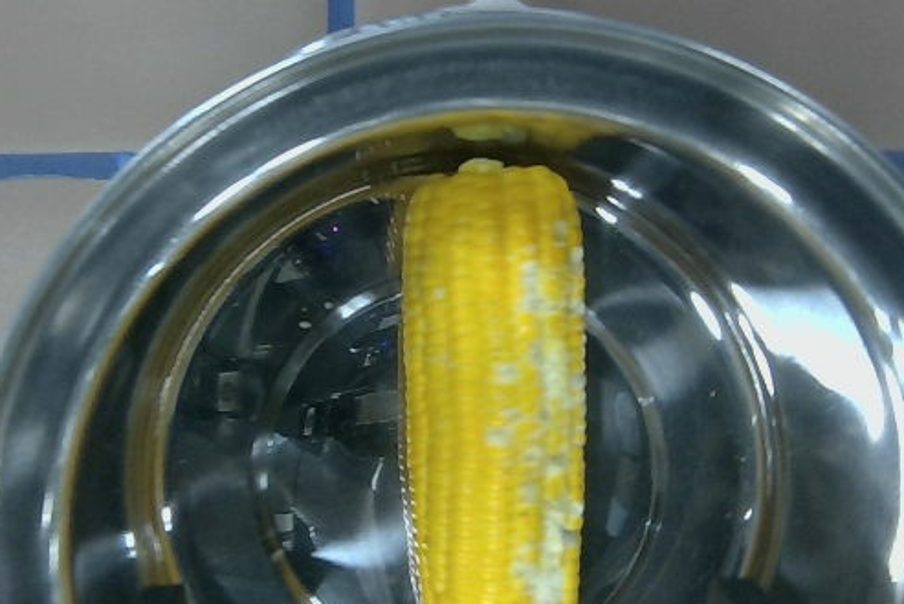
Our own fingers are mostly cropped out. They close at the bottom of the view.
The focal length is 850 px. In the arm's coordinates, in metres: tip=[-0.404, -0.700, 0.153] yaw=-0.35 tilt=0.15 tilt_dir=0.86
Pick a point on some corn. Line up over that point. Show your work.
Corn: pixel (494, 384)
Going straight down, the gripper lands at: (413, 524)
Error right in the image: about 0.020 m
Error up in the image: about 0.037 m
Image right, in the arm's axes = (cos(yaw), sin(yaw)) = (cos(-0.35), sin(-0.35)) = (0.939, -0.343)
Image up, in the arm's axes = (-sin(yaw), cos(yaw)) = (0.343, 0.939)
Move = error right * image right + error up * image up = 0.020 * (0.939, -0.343) + 0.037 * (0.343, 0.939) = (0.031, 0.028) m
New position = tip + move = (-0.404, -0.700) + (0.031, 0.028) = (-0.373, -0.672) m
Distance to move = sqrt(0.031^2 + 0.028^2) = 0.042 m
Lined up before the move (within 0.02 m)? 0.042 >= 0.02, so no
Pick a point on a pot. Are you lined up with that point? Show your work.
Pot: pixel (184, 423)
Going straight down, the gripper lands at: (413, 524)
Error right in the image: about -0.063 m
Error up in the image: about 0.025 m
Image right, in the arm's axes = (cos(yaw), sin(yaw)) = (cos(-0.35), sin(-0.35)) = (0.939, -0.343)
Image up, in the arm's axes = (-sin(yaw), cos(yaw)) = (0.343, 0.939)
Move = error right * image right + error up * image up = -0.063 * (0.939, -0.343) + 0.025 * (0.343, 0.939) = (-0.051, 0.045) m
New position = tip + move = (-0.404, -0.700) + (-0.051, 0.045) = (-0.455, -0.655) m
Distance to move = sqrt((-0.051)^2 + 0.045^2) = 0.068 m
Lined up (within 0.02 m)? 0.068 >= 0.02, so no
